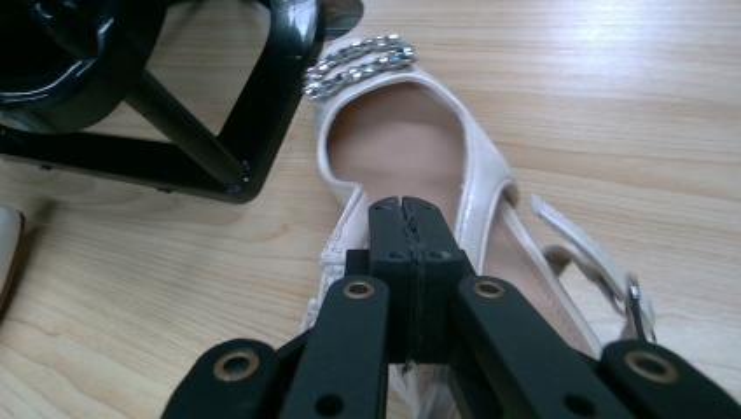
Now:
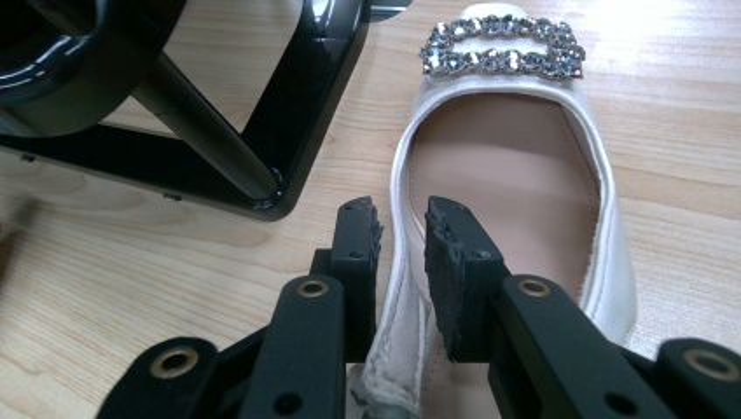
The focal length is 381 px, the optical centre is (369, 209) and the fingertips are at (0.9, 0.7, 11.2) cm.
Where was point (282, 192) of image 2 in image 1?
[248, 179]
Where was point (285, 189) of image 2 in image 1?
[252, 176]
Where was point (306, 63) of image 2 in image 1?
[270, 77]
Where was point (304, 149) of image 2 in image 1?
[268, 145]
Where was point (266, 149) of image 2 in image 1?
[236, 146]
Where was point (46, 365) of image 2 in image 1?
[63, 328]
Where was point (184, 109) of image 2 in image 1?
[163, 109]
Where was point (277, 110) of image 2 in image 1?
[245, 116]
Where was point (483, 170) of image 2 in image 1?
[386, 150]
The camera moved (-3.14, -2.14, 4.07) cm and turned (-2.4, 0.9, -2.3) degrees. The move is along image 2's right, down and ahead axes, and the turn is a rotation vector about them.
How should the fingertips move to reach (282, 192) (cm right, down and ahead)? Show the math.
Match in image 1: (248, 179)
Lens distortion: small
Without the rotation = (248, 179) rotated by (2.4, -0.9, 2.3) degrees = (242, 158)
Shift in x = 242 − 282 = -40 px
Pixels from centre = 242 − 369 = -127 px
Depth = (focal length × move right − pixels from centre × move ahead) ÷ shift = (381 × (-3.14) − (-127) × 4.07) ÷ (-40) = (-1196.34 − (-516.89)) ÷ (-40) = -679.45 ÷ (-40) = 17.0 cm
Right of the camera = (x − centre x) × depth ÷ focal length = (282 − 369) × 17.0 ÷ 381 = -3.9 cm
Down from the camera = (y − centre y) × depth ÷ focal length = (192 − 209) × 17.0 ÷ 381 = -0.8 cm
From the fingertips = (right, down, depth) − fingertips = (-3.9, -0.8, 17.0) − (0.9, 0.7, 11.2) = (-4.8, -1.5, 5.8) cm
If I closed now, would that point be between the fingertips? no
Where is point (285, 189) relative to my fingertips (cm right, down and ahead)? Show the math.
Match in image 1: (252, 176)
Lens distortion: small
Without the rotation = (252, 176) rotated by (2.4, -0.9, 2.3) degrees = (247, 155)
Shift in x = 247 − 285 = -38 px
Pixels from centre = 247 − 369 = -122 px
Depth = (focal length × move right − pixels from centre × move ahead) ÷ shift = (381 × (-3.14) − (-122) × 4.07) ÷ (-38) = (-1196.34 − (-496.54)) ÷ (-38) = -699.8 ÷ (-38) = 18.4 cm
Right of the camera = (x − centre x) × depth ÷ focal length = (285 − 369) × 18.4 ÷ 381 = -4.1 cm
Down from the camera = (y − centre y) × depth ÷ focal length = (189 − 209) × 18.4 ÷ 381 = -1.0 cm
From the fingertips = (right, down, depth) − fingertips = (-4.1, -1.0, 18.4) − (0.9, 0.7, 11.2) = (-5.0, -1.7, 7.2) cm
If I closed now, would that point be between the fingertips? no
